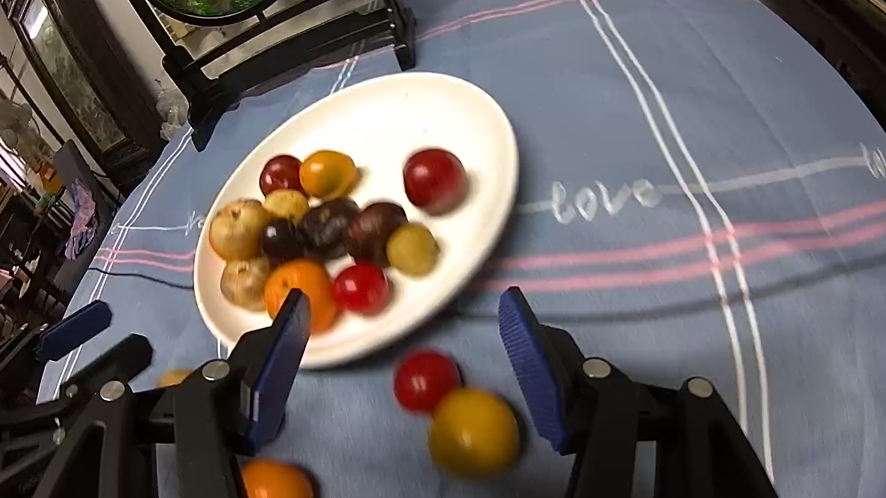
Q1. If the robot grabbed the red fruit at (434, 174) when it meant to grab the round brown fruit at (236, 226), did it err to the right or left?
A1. Right

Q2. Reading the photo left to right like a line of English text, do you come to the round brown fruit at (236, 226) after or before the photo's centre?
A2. Before

